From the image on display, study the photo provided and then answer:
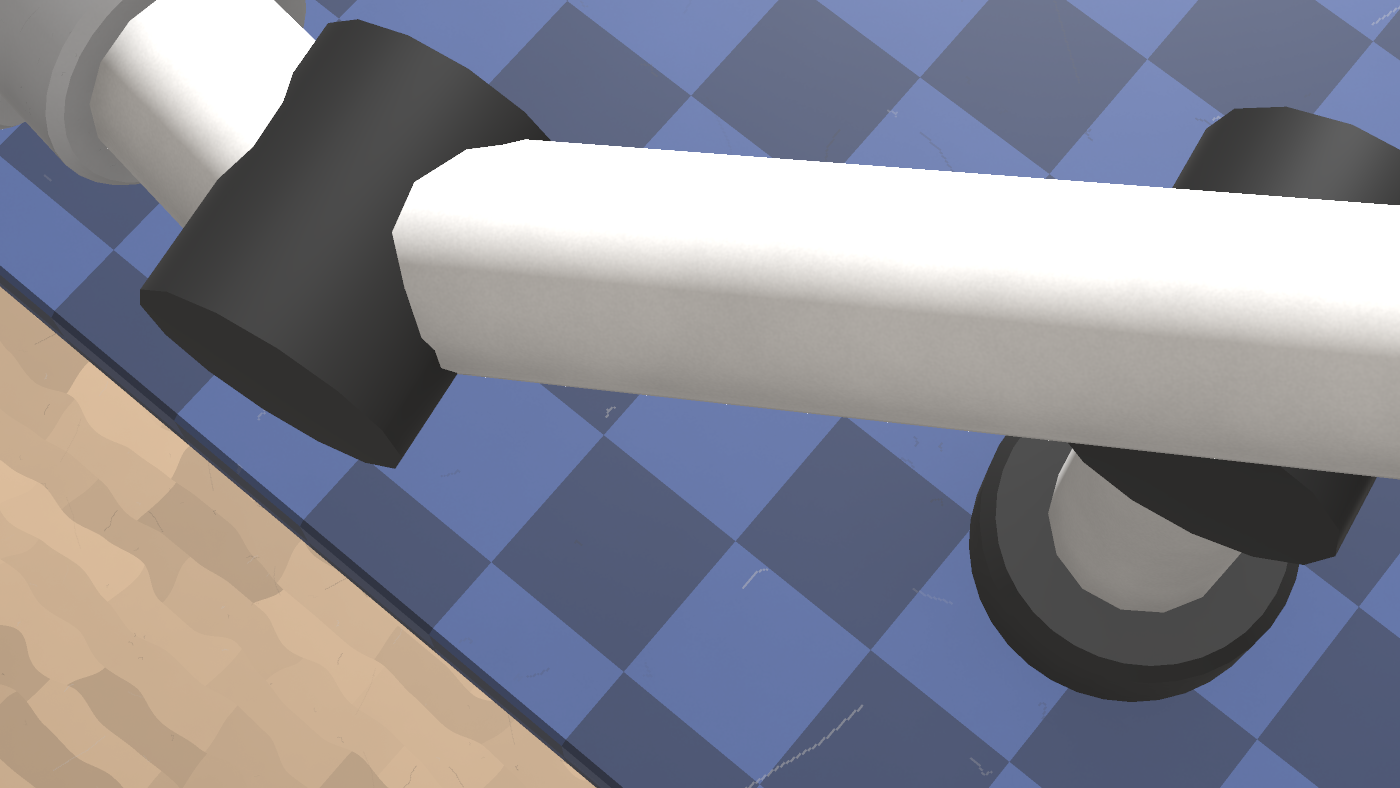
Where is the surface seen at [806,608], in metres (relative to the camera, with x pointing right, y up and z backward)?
(0.031, -0.062, -0.734)

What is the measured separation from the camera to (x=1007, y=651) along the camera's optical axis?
2.398 feet

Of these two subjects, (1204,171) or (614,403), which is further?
(614,403)

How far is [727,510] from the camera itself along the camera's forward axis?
0.743 meters

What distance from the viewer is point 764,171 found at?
52.5 cm

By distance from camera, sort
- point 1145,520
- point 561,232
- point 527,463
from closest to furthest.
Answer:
point 561,232 < point 1145,520 < point 527,463

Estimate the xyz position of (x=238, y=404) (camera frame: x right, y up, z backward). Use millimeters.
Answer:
(-137, -3, -751)

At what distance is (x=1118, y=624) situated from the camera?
0.698 meters

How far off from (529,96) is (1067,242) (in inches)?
12.66

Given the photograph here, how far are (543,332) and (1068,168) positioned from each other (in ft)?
0.953

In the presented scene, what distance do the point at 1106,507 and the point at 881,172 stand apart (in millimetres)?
154

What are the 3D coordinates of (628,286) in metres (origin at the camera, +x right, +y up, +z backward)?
(-0.015, 0.022, -0.522)

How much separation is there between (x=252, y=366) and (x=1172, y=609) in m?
0.277

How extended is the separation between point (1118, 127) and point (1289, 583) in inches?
6.30

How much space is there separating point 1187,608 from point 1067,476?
0.191 feet

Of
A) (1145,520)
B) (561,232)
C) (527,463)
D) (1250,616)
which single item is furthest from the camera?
(527,463)

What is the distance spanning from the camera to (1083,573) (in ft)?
2.269

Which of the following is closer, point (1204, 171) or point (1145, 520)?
point (1204, 171)

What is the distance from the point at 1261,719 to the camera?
2.380 ft

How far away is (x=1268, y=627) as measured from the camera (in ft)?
2.302

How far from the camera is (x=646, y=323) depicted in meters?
0.523

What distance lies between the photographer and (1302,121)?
0.543m
